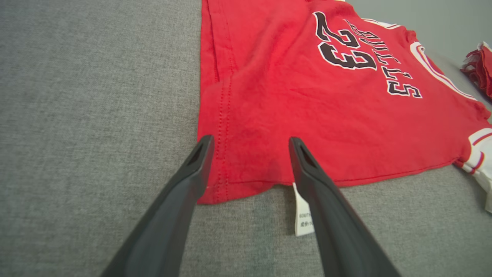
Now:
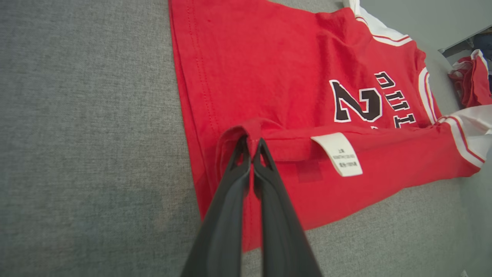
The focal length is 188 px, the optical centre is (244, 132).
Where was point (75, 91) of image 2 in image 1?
[150, 12]
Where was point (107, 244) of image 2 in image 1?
[157, 87]
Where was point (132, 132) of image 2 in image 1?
[183, 35]
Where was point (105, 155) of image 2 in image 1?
[164, 41]
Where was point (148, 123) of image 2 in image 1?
[194, 33]
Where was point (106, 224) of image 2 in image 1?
[158, 75]
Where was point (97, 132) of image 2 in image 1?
[161, 30]
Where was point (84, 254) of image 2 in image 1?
[139, 88]
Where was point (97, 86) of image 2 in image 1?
[164, 12]
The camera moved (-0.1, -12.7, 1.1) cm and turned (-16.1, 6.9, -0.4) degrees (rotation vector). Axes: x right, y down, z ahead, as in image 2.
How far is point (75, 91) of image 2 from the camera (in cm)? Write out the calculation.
Same point in image 1: (150, 12)
Lens distortion: too large to triangulate
Estimated depth ~ 11.0 cm
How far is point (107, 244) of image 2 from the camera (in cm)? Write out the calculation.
Same point in image 1: (157, 87)
Lens distortion: too large to triangulate
Estimated depth ~ 9.9 cm
